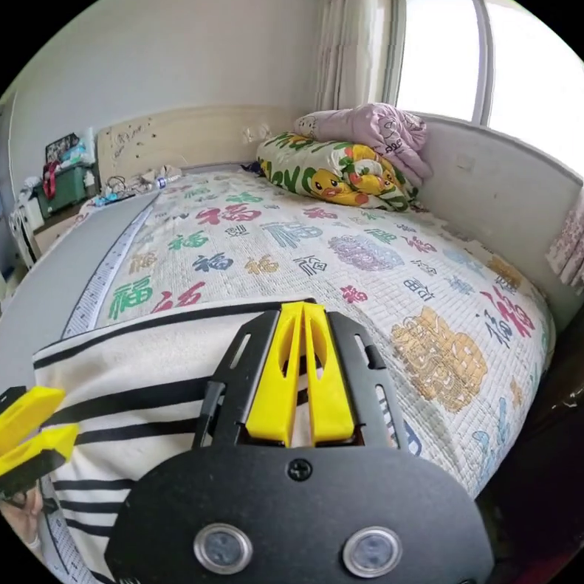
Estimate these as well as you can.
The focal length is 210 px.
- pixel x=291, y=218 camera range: 63.4 cm.
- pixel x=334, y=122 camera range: 84.2 cm.
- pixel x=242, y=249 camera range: 46.1 cm.
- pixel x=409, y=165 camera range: 86.7 cm.
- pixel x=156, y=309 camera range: 29.7 cm.
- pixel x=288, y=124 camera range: 166.7 cm.
